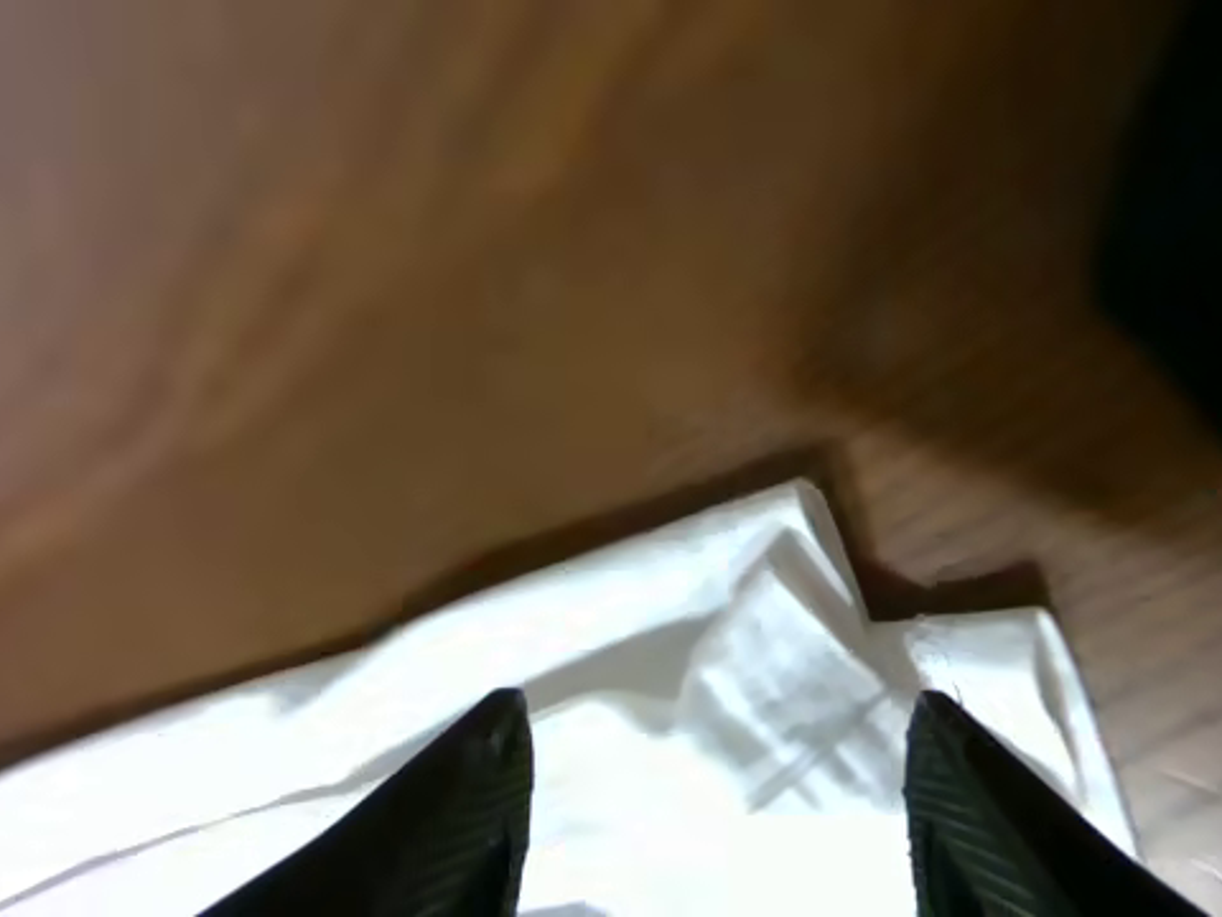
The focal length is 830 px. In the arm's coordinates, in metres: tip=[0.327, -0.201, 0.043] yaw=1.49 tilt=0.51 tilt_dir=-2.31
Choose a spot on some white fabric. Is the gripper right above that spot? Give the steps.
White fabric: at (703, 666)
Spot straight below the gripper: (842, 624)
Error right in the image ≈ -0.026 m
Error up in the image ≈ -0.012 m
Image right, in the arm's axes = (cos(yaw), sin(yaw)) = (cos(1.49), sin(1.49)) = (0.081, 0.997)
Image up, in the arm's axes = (-sin(yaw), cos(yaw)) = (-0.997, 0.081)
Move = error right × image right + error up × image up = -0.026 × (0.081, 0.997) + (-0.012) × (-0.997, 0.081) = (0.010, -0.027) m
Goal = tip + move = (0.327, -0.201) + (0.010, -0.027) = (0.337, -0.228) m
Length of the move = √(0.010² + (-0.027)²) = 0.029 m
Lined up (within 0.02 m)? 0.029 ≥ 0.02, so no
